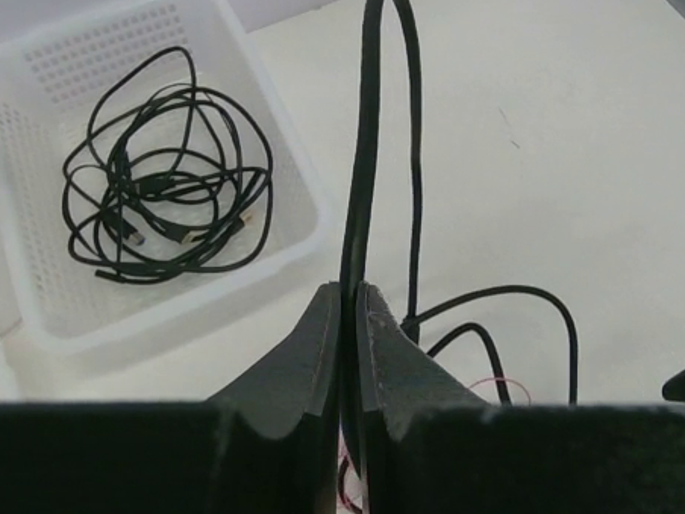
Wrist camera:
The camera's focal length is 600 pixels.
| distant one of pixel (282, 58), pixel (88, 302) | pixel (282, 58) |
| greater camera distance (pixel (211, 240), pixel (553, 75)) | pixel (553, 75) |
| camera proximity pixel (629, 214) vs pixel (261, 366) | pixel (261, 366) |
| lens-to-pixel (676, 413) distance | 3 cm |
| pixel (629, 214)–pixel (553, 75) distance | 19 cm |
